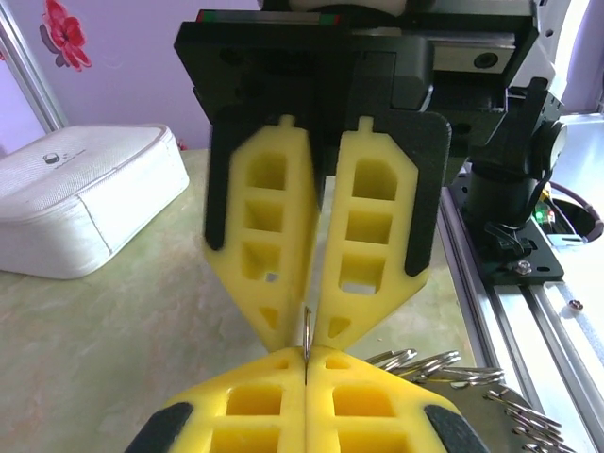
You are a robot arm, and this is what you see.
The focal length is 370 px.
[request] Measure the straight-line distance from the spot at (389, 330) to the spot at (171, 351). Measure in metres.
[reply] 0.192 m or so.
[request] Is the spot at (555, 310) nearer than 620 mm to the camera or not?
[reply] Yes
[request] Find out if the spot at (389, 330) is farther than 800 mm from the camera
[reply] No
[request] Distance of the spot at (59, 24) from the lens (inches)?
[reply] 26.1 in from the camera.
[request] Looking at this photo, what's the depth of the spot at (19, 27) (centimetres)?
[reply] 67.5 cm, roughly.
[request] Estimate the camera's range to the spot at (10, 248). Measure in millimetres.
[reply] Roughly 416 mm from the viewpoint.
